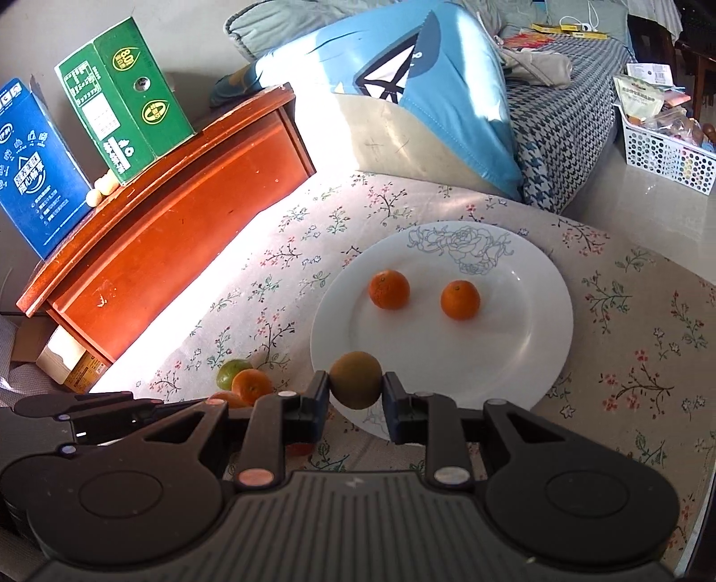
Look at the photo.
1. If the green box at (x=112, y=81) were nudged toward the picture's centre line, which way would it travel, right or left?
right
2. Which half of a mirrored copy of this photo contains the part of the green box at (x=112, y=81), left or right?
right
